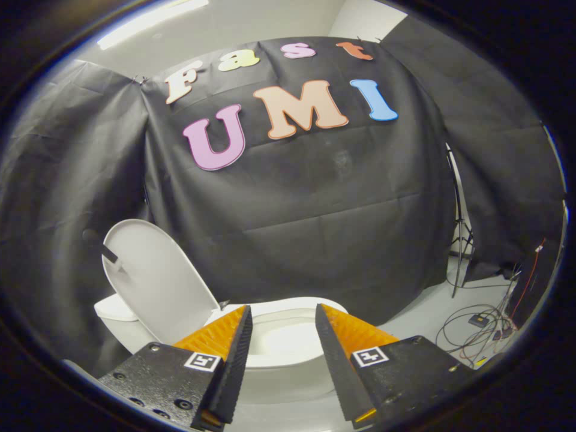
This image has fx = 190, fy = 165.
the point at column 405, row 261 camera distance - 26 inches.
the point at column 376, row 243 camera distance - 26 inches.
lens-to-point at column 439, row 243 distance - 25 inches.
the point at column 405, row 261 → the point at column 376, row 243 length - 7 inches.
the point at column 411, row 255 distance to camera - 25 inches.
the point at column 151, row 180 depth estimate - 27 inches.
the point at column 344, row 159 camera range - 26 inches.
